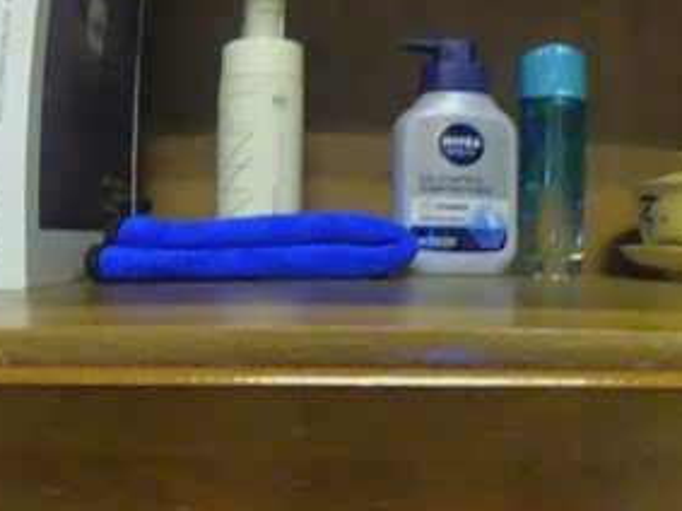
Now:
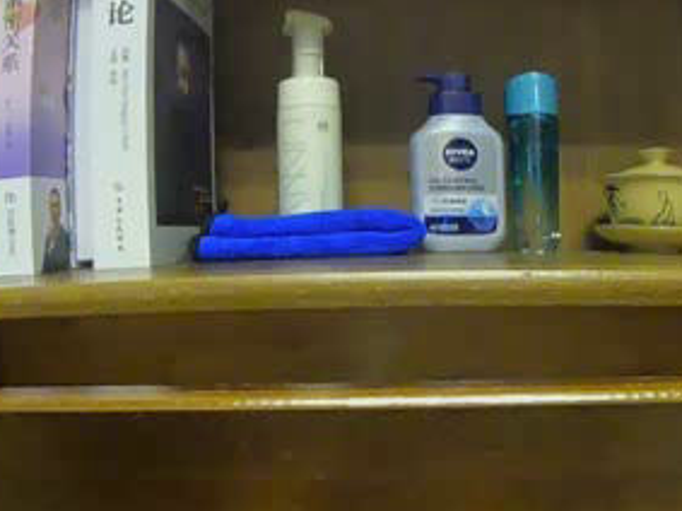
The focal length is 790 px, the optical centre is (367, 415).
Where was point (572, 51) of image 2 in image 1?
[592, 38]
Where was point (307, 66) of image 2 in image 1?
[262, 24]
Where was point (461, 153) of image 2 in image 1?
[462, 142]
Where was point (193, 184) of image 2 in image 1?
[103, 176]
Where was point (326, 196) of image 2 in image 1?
[279, 195]
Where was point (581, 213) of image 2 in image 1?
[605, 230]
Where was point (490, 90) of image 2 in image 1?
[501, 64]
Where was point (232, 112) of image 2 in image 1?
[162, 85]
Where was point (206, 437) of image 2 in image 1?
moved
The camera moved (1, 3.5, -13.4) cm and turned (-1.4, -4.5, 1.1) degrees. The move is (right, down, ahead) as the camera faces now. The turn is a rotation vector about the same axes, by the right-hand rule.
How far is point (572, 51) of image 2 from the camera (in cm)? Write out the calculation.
Same point in image 1: (592, 38)
Lens distortion: too large to triangulate
Depth: about 56.2 cm
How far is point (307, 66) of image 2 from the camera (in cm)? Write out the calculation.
Same point in image 1: (262, 24)
Lens distortion: too large to triangulate
Depth: about 49.1 cm
